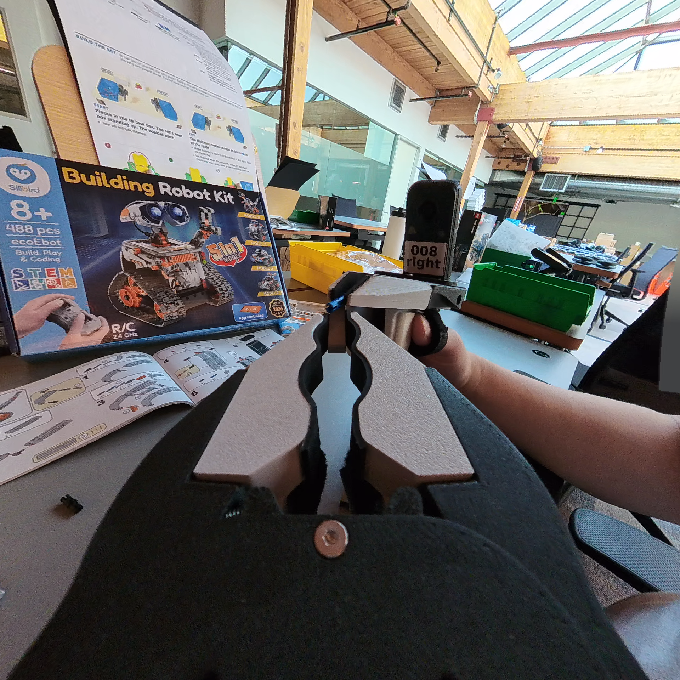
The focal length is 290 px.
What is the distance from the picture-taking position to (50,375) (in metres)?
0.31

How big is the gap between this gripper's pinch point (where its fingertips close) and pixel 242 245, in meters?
0.36

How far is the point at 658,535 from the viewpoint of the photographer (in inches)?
36.56

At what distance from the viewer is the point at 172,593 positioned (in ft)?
0.14

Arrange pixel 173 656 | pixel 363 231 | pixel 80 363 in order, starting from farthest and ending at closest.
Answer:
pixel 363 231
pixel 80 363
pixel 173 656

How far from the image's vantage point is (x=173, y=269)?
15.01 inches

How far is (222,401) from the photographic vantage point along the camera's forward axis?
8.3cm

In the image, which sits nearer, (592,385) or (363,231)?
(592,385)

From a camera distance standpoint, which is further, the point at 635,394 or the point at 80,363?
the point at 635,394

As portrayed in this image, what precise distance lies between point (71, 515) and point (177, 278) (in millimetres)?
278

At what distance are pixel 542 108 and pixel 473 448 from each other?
7.04 metres

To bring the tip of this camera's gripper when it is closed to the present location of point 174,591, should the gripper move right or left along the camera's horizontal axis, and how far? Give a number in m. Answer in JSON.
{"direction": "left", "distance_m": 0.025}

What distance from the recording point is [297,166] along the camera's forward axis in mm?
1817

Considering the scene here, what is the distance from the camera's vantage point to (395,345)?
107 millimetres

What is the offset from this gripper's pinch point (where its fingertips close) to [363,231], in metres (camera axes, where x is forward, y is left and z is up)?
(2.651, -0.232, 1.056)

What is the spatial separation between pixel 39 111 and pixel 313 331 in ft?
15.69

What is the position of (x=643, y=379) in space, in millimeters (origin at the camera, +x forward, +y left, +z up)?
(816, -868, -112)

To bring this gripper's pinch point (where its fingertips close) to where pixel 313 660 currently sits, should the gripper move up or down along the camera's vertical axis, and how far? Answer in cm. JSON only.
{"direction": "down", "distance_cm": 5.7}

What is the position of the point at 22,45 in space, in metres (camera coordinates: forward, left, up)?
(2.706, 3.011, 2.793)

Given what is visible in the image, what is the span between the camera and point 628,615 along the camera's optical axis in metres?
0.21

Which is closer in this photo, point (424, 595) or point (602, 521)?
point (424, 595)

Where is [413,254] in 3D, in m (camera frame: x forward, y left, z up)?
(0.271, -0.070, 0.081)

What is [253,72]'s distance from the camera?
376.4 cm

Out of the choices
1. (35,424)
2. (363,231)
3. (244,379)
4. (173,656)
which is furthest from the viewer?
(363,231)

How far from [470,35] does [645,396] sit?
5802 mm

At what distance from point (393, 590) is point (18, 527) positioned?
0.27 metres

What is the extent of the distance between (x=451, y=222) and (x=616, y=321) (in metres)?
5.33
